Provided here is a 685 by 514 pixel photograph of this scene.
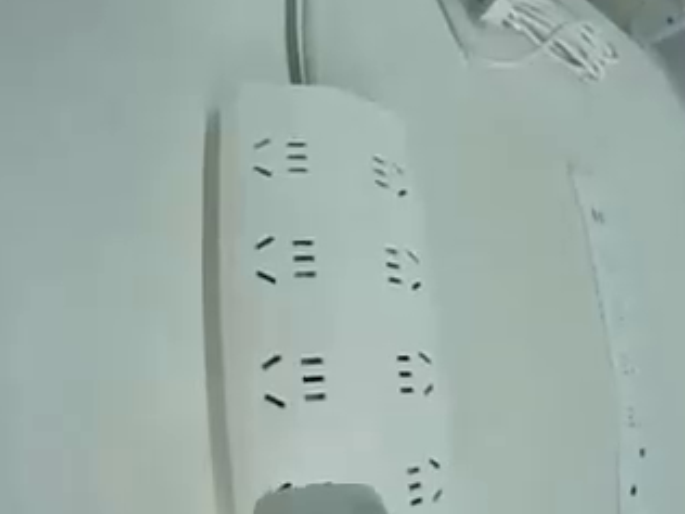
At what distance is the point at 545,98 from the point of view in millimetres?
382

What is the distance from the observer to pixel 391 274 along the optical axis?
7.46 inches

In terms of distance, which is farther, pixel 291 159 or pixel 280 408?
pixel 291 159

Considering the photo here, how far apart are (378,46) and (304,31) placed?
0.177ft

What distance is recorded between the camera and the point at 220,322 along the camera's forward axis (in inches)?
7.11

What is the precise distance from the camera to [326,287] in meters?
0.174

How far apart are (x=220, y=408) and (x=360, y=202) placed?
0.103m

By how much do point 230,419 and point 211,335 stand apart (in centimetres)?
3.6

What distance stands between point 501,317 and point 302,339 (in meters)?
0.144

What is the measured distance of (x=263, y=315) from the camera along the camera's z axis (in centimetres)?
16.4

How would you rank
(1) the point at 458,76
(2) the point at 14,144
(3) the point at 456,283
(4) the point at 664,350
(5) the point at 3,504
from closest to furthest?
1. (5) the point at 3,504
2. (2) the point at 14,144
3. (3) the point at 456,283
4. (1) the point at 458,76
5. (4) the point at 664,350

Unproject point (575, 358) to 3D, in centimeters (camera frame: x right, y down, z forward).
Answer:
(16.2, 6.4, 28.3)

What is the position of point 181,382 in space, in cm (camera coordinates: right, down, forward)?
(-6.4, 4.8, 16.8)

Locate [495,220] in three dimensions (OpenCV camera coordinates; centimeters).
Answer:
(9.7, -2.6, 28.4)

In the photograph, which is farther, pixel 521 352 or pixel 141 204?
pixel 521 352

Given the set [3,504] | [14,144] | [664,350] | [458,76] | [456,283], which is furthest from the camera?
[664,350]

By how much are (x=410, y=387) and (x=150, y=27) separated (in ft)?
0.752

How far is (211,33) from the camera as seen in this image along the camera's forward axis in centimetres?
23.3

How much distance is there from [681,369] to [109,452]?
1.652ft

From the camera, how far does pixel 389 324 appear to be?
0.180 meters

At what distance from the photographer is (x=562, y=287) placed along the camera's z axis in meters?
0.298

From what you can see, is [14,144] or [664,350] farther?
[664,350]

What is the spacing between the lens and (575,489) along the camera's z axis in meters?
0.249
